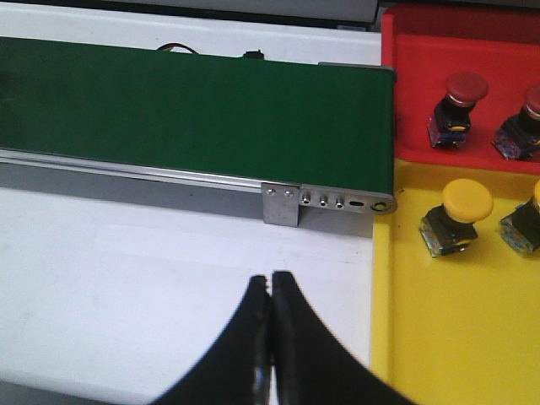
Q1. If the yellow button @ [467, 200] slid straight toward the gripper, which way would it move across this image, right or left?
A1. Left

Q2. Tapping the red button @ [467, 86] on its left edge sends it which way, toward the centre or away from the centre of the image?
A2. Away from the centre

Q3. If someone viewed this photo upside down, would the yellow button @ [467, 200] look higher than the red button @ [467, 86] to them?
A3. Yes

